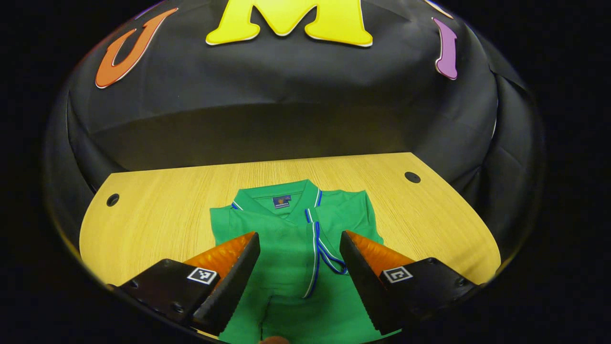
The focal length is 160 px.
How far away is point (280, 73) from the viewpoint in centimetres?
19.4

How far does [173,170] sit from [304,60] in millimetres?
389

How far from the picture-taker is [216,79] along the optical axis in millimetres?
172

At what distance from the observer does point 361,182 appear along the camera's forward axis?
0.332 m

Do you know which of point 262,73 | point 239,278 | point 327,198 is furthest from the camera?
point 327,198

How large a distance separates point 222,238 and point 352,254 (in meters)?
0.190

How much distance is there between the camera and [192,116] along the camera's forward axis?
0.201 metres

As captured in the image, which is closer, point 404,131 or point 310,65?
point 310,65

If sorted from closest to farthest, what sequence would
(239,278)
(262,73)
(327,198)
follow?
1. (239,278)
2. (262,73)
3. (327,198)

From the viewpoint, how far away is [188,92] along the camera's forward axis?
0.549 ft

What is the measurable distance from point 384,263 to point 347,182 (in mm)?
260

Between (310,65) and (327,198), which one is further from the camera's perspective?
(327,198)

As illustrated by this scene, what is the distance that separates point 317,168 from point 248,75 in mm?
259

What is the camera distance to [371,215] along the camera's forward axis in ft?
0.824

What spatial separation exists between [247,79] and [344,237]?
0.277 meters

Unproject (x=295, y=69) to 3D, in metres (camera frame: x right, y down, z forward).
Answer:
(-0.015, -0.194, 0.193)

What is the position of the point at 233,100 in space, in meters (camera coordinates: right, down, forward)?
(-0.119, -0.139, 0.208)

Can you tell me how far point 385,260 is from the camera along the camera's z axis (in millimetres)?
76

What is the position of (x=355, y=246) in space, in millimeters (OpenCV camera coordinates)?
(40, 65, 103)

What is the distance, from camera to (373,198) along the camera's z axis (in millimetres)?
293

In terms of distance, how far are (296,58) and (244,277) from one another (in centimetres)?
30.7

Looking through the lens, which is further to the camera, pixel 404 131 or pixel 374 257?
pixel 404 131

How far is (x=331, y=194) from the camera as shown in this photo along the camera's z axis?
0.287 m
